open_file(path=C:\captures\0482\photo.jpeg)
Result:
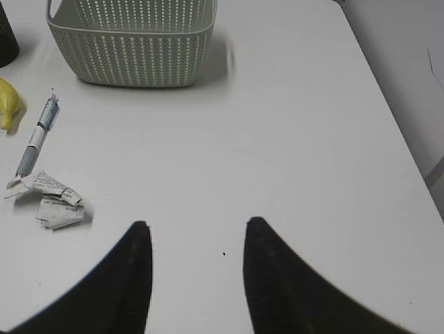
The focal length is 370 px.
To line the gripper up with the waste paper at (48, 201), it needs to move 14.6 cm left.
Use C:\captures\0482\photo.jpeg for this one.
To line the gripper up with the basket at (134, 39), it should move 6.8 cm left and 3.0 cm up.
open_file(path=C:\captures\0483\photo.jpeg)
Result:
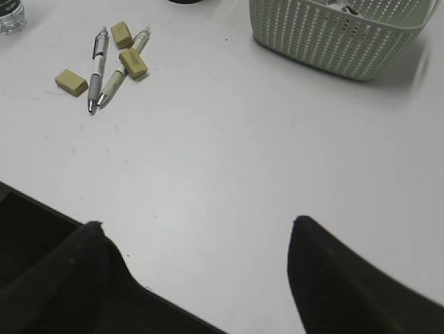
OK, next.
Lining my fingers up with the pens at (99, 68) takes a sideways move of 11.6 cm left.
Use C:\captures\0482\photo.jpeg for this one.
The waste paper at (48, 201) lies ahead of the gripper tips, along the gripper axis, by 22.9 cm.
